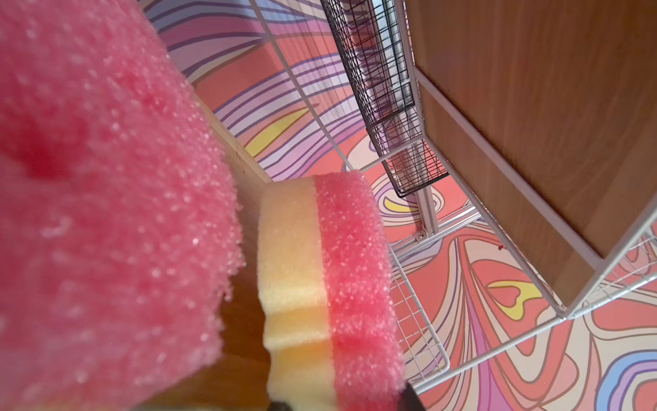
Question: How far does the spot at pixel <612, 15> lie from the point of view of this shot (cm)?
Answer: 8.8 centimetres

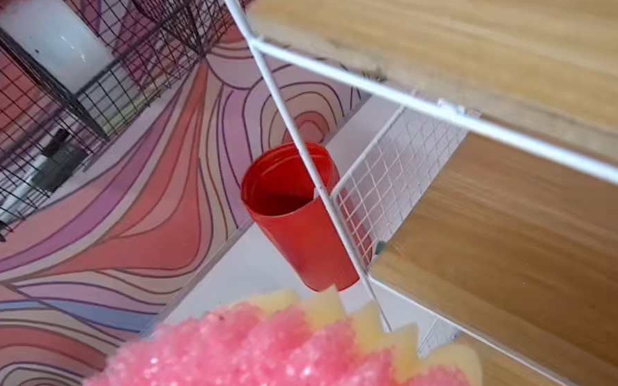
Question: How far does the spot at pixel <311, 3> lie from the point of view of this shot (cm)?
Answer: 18.6 centimetres

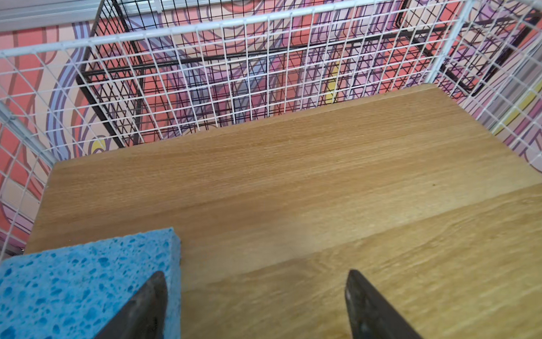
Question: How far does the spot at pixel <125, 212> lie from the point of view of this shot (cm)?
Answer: 13.7 centimetres

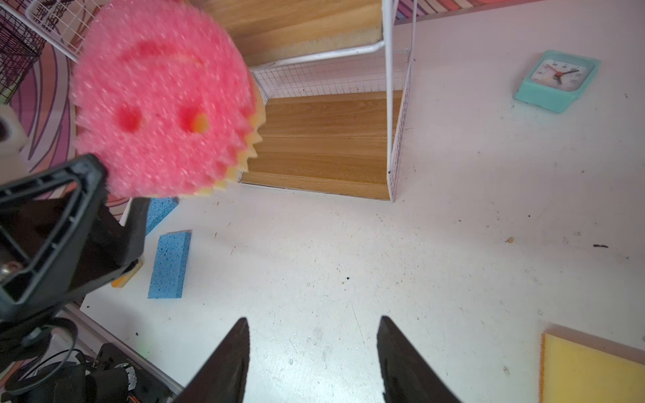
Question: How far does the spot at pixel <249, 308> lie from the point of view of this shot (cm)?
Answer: 37.5 centimetres

